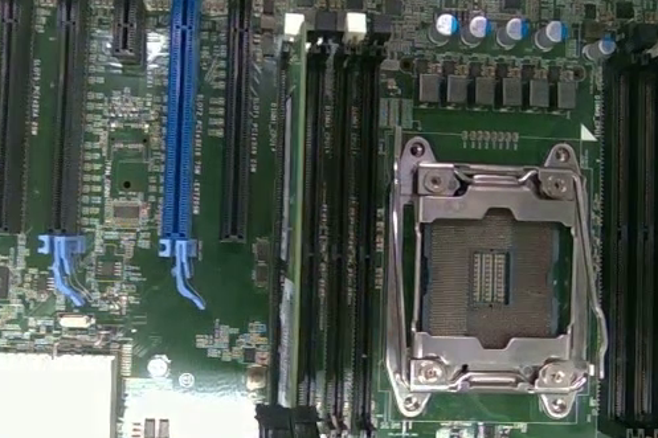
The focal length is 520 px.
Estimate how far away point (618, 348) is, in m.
0.192
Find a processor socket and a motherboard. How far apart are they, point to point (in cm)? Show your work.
Processor socket: at (494, 236), depth: about 19.1 cm
Motherboard: at (215, 162), depth: about 19.2 cm
Difference in the image plane: about 10.6 cm
Depth difference = 19.2 - 19.1 = 0.1 cm
Straight-line distance = sqrt(difference in the image plane^2 + depth difference^2) = sqrt(10.6^2 + 0.1^2) = 10.6 cm
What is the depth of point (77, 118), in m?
0.190
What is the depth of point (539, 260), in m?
0.192
